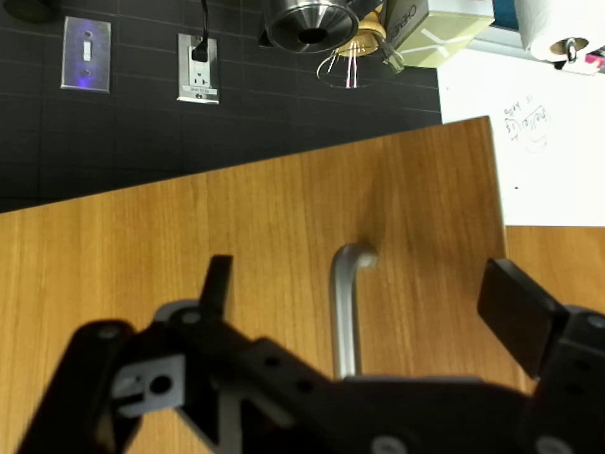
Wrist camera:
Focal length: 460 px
Estimate, in the real 3D scene, the distance from the spot at pixel column 575, row 147 to the spot at pixel column 125, row 334.
approx. 1581 millimetres
Estimate, in the real 3D scene, the distance from the spot at pixel column 367, row 34 to the spot at pixel column 599, row 325.
approx. 828 millimetres
Estimate, in the real 3D scene, the distance from the spot at pixel column 131, row 371 to the spot at pixel column 262, row 361.
approx. 33 millimetres
Give me the range from the camera to the spot at pixel column 125, row 334.
approx. 105 millimetres
